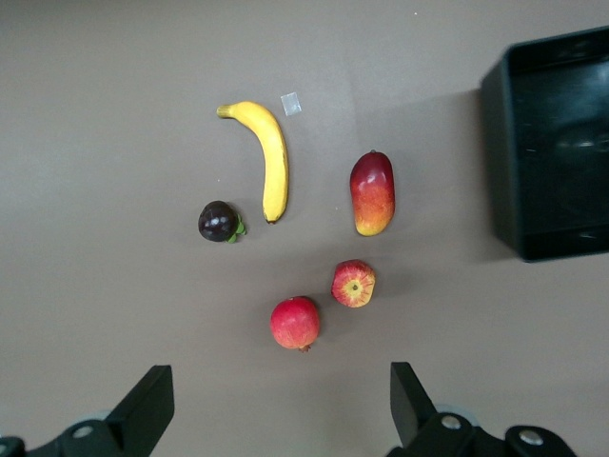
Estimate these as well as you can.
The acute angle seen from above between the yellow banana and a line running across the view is 64 degrees.
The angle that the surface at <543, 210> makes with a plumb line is 89 degrees.
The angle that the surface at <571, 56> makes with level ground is 81 degrees.
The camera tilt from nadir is 11 degrees.
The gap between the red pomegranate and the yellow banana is 5 inches.
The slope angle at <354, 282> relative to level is 15 degrees.
